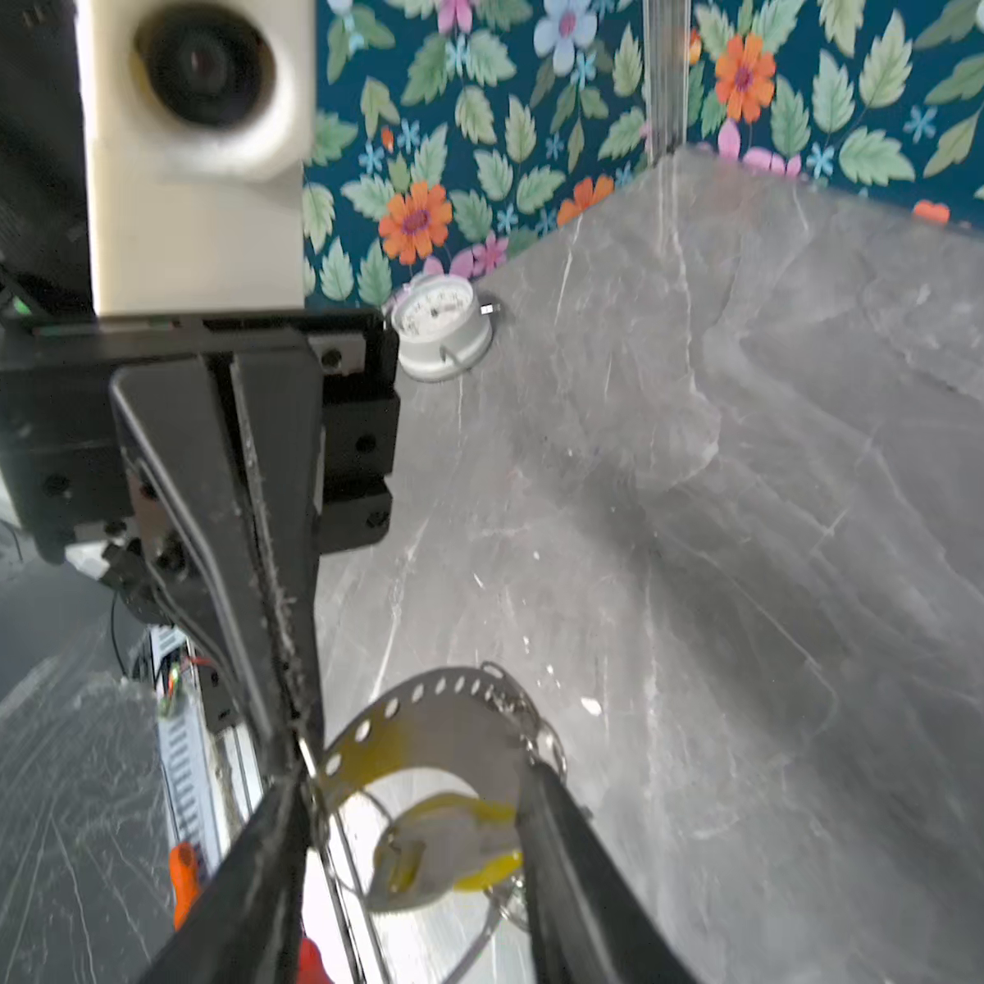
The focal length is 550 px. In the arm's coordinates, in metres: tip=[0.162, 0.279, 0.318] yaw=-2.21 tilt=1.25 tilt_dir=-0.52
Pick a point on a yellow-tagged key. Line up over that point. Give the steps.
Yellow-tagged key: pixel (432, 852)
Where the gripper would land: (593, 956)
Offset right in the image ≈ -0.009 m
Offset up in the image ≈ 0.000 m
Image right, in the arm's axes = (cos(yaw), sin(yaw)) = (cos(-2.21), sin(-2.21)) = (-0.597, -0.803)
Image up, in the arm's axes = (-sin(yaw), cos(yaw)) = (0.803, -0.597)
Move = offset right × image right + offset up × image up = -0.009 × (-0.597, -0.803) + 0.000 × (0.803, -0.597) = (0.005, 0.007) m
New position = tip + move = (0.162, 0.279) + (0.005, 0.007) = (0.167, 0.286) m
Length of the move = √(0.005² + 0.007²) = 0.009 m
Lined up already (within 0.02 m)? 0.009 < 0.02, so yes
